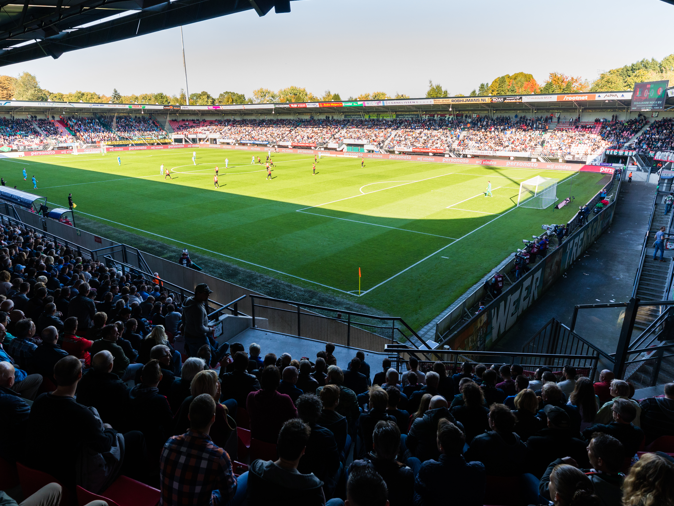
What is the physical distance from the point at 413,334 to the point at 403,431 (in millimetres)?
8497

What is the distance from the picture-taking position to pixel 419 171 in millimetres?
49060

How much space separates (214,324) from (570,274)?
1624cm

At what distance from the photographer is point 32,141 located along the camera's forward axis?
63.5m

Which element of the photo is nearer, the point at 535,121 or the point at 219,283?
the point at 219,283

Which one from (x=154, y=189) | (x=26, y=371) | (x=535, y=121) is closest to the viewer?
(x=26, y=371)

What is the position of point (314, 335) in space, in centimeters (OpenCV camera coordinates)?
(-69, 239, 1306)

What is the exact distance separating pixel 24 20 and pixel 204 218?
17.3 metres

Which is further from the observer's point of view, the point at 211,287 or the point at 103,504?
the point at 211,287

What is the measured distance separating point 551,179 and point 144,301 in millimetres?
39307

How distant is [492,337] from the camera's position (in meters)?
14.4

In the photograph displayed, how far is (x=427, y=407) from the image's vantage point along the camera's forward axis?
5026 millimetres

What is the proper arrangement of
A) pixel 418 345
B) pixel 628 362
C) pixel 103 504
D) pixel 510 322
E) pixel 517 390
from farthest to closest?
pixel 510 322 > pixel 418 345 > pixel 628 362 > pixel 517 390 > pixel 103 504

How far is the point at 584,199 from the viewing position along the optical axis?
116 feet

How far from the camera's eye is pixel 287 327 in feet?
44.0

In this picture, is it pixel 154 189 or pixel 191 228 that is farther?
pixel 154 189

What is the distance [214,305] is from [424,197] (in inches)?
956

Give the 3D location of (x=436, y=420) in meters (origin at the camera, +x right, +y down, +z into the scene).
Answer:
(0.95, 1.61, 4.46)

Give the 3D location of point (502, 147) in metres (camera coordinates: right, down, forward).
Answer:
(22.02, -14.23, 61.79)

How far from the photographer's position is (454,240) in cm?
2431

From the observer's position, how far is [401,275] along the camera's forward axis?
19.5 meters

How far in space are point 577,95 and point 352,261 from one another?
165ft

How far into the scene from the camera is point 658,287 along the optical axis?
18.3 metres
